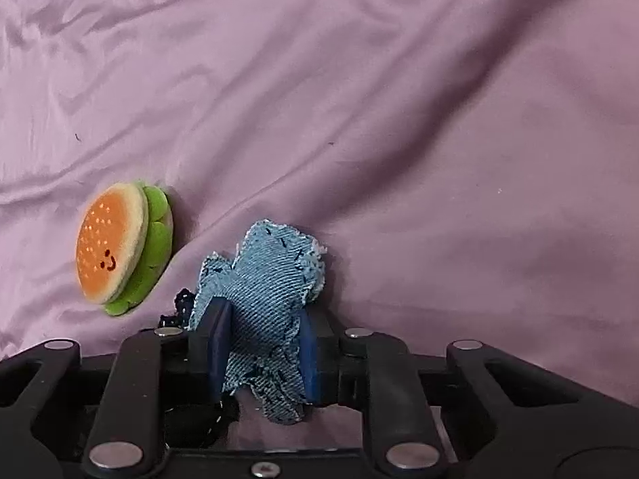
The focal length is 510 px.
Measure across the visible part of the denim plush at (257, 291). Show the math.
Real span ≈ 5.1 cm
Endpoints: (246, 386), (267, 220)
Span in the image = √((267 - 246)² + (386 - 220)²) = 167 px
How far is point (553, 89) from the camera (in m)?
0.122
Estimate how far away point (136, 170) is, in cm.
24.8
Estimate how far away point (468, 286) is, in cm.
13.1
